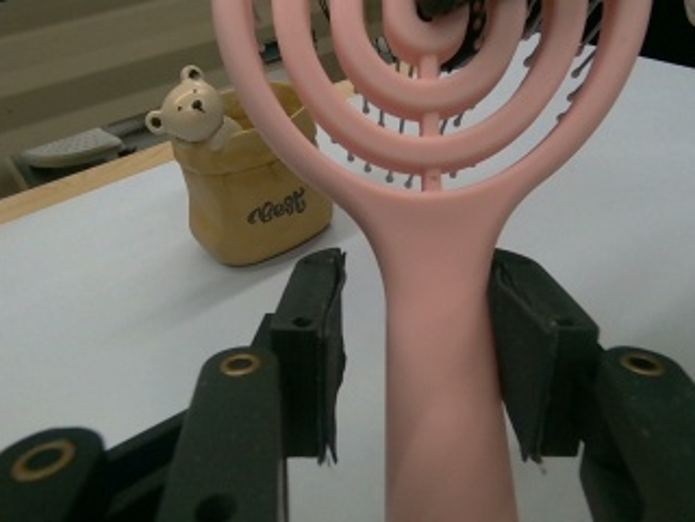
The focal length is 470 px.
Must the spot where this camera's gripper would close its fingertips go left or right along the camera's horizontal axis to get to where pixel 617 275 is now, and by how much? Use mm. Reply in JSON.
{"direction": "right", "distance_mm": 120}

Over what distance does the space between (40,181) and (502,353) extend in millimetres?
2031

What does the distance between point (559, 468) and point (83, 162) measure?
195.1 centimetres

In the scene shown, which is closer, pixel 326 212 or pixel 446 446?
pixel 446 446

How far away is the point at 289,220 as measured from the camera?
25.8cm

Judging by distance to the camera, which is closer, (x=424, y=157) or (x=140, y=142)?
(x=424, y=157)

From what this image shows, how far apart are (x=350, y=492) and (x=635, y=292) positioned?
0.526 ft

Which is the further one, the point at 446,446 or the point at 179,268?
the point at 179,268

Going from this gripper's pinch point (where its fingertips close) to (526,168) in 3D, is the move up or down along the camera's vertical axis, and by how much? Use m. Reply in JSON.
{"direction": "up", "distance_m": 0.022}

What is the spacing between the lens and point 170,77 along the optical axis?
133.8 centimetres

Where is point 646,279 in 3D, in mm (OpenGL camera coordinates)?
(146, -9, -224)

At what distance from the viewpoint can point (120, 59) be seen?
124.4 centimetres

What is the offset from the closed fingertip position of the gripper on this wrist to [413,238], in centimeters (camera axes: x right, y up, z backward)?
(-0.3, 1.0, 3.1)

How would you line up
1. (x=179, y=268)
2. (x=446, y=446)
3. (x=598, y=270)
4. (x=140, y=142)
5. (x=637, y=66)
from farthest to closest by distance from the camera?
(x=140, y=142), (x=637, y=66), (x=179, y=268), (x=598, y=270), (x=446, y=446)

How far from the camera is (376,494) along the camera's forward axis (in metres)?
0.164

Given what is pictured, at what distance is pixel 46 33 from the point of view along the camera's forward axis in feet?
3.693

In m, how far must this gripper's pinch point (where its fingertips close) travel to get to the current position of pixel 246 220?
0.153

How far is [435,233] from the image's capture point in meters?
0.081

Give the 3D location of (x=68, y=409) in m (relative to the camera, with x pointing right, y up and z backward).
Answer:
(-0.123, -0.066, -0.210)

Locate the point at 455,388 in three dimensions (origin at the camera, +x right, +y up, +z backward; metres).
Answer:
(0.018, -0.022, -0.080)

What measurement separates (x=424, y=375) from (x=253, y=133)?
0.574 ft

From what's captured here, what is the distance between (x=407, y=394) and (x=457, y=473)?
0.015 m

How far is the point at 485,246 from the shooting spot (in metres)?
0.082

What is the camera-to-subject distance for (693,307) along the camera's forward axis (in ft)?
0.677

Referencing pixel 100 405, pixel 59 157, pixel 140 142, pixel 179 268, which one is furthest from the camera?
pixel 140 142

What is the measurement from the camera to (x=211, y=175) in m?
0.233

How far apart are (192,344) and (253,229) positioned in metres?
0.066
